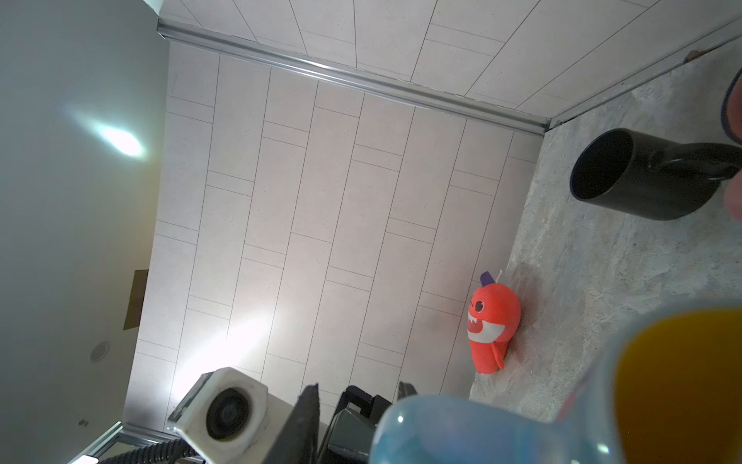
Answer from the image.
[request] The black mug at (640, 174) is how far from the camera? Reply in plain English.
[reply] The depth of the black mug at (640, 174) is 27.9 centimetres.
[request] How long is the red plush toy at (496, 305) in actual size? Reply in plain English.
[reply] End to end, the red plush toy at (496, 305) spans about 18.6 centimetres.
